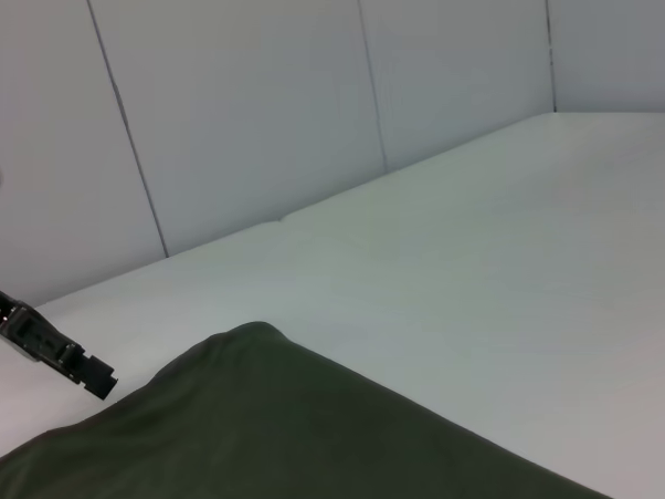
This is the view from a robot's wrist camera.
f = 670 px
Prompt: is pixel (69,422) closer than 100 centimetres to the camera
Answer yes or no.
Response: Yes

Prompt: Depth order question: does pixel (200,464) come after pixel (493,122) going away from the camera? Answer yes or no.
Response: No

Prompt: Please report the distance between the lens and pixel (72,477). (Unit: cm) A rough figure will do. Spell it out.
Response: Forty-six centimetres

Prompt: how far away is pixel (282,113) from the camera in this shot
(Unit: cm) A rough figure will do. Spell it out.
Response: Ninety-seven centimetres

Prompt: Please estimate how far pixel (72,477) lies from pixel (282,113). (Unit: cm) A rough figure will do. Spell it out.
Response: Sixty-three centimetres

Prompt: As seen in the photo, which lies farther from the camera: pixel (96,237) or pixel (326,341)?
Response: Pixel (96,237)

